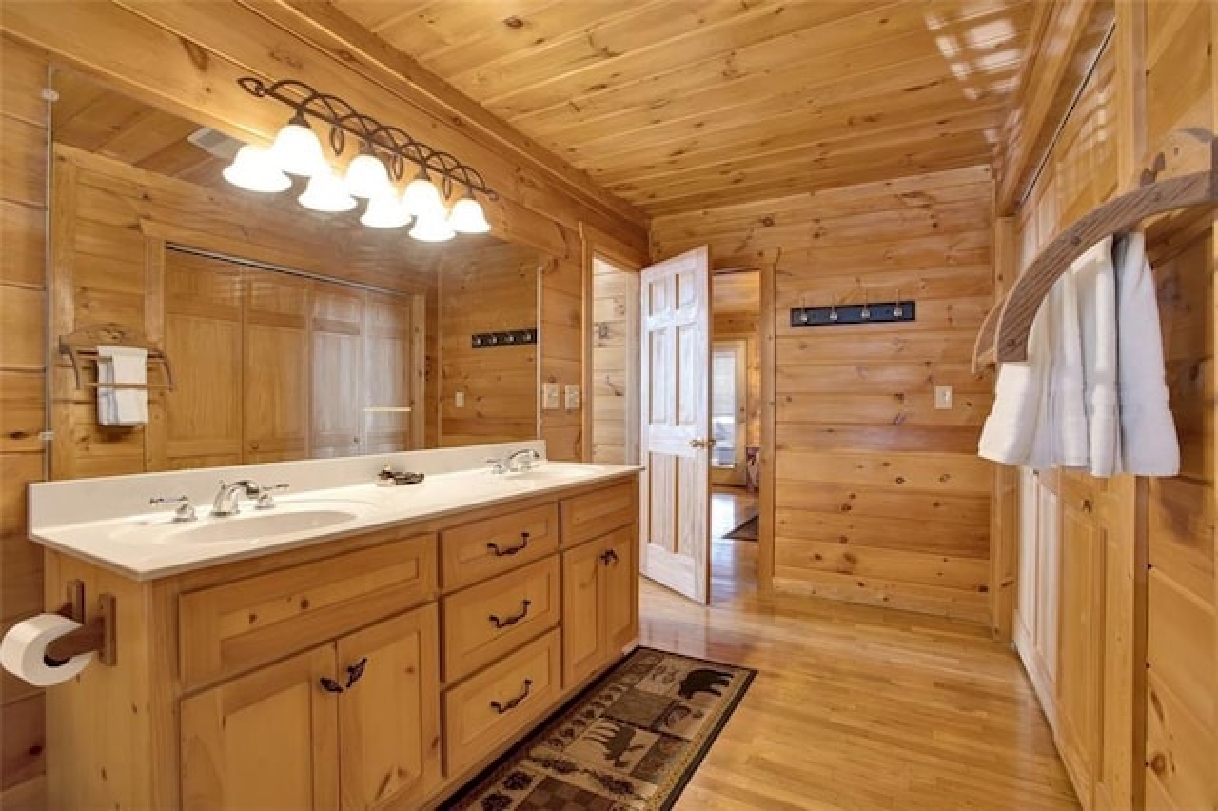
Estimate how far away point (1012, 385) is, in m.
1.083
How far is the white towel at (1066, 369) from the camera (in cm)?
103.7
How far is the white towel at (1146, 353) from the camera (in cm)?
97.5
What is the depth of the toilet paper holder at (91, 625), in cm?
111.2
